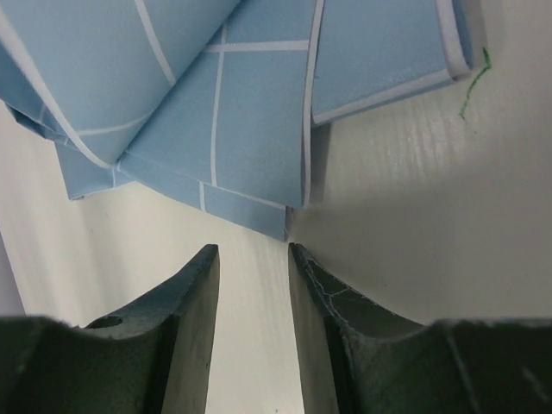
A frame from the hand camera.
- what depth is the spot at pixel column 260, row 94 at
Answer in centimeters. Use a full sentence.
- From the lens, the spot at pixel column 260, row 94 is about 13.9 centimeters away.
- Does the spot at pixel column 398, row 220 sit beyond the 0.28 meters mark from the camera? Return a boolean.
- false
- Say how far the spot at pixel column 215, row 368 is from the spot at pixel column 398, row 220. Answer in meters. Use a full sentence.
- From the spot at pixel column 215, row 368 to the spot at pixel column 398, row 220 it is 0.160 meters.
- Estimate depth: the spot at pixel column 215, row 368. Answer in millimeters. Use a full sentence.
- The range from the camera to the spot at pixel column 215, row 368 is 225 millimeters.
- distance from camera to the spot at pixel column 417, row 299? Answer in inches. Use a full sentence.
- Seen from the camera, the spot at pixel column 417, row 299 lies at a depth of 4.9 inches.
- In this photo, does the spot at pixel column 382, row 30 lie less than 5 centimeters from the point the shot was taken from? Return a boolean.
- false
